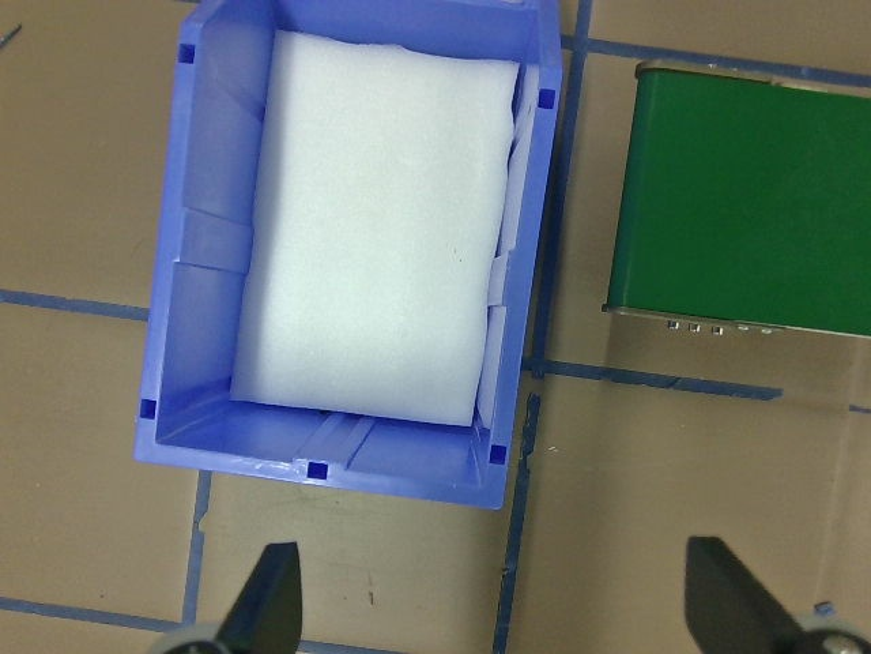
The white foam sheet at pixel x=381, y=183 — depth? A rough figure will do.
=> approximately 43 centimeters
